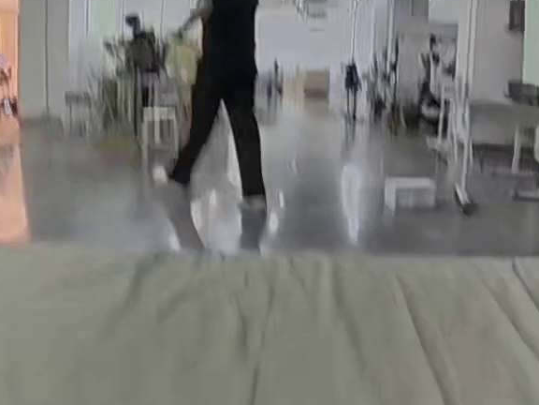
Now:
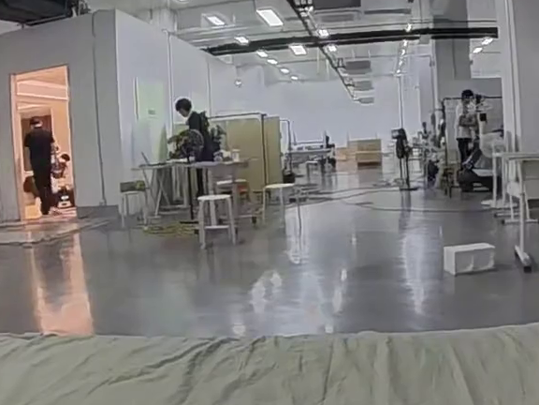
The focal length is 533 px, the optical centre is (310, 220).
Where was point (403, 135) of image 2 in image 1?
[353, 68]
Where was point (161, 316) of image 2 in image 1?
[99, 227]
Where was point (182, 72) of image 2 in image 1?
out of view
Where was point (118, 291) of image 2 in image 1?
[56, 201]
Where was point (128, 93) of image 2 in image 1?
[79, 5]
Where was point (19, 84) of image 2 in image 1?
out of view
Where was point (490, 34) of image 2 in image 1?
out of view
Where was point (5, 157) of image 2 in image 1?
out of view
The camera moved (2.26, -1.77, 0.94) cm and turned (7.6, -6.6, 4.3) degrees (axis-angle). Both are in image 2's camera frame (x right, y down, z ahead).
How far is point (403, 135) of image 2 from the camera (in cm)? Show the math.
In image 1: (353, 68)
Lens distortion: small
Without the rotation = (353, 68) rotated by (-7.6, 6.6, -4.3) degrees = (405, 135)
Shift in x = 405 − 403 = 2 px, too small to triangulate
Estimated depth ≈ 704.1 cm
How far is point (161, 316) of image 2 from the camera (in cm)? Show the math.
In image 1: (99, 227)
Lens distortion: too large to triangulate
Estimated depth ≈ 295.9 cm
